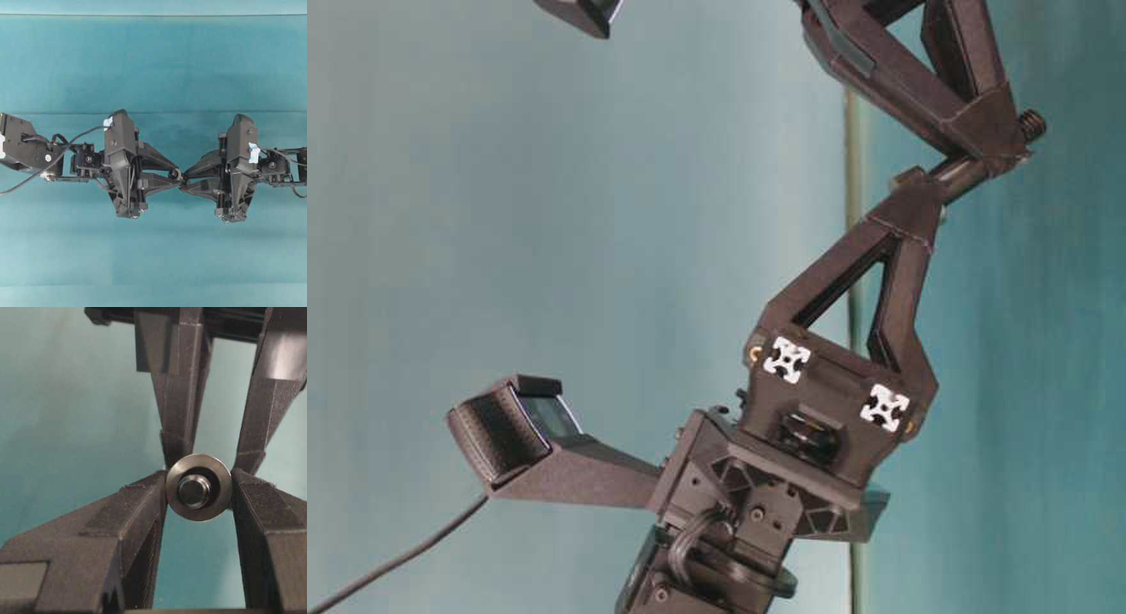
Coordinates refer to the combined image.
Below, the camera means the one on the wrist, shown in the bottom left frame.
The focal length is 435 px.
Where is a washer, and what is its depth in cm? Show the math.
Pixel: (198, 513)
Edges: (198, 454), (198, 520)
Size in pixels = 520 - 454 = 66 px
Real size ≈ 2.3 cm
Distance from the camera = focal length * real size / size in pixels = 435 * 2.3 / 66 = 15.2 cm
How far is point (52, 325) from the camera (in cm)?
28.0
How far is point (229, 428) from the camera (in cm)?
26.7
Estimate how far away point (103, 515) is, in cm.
9.7
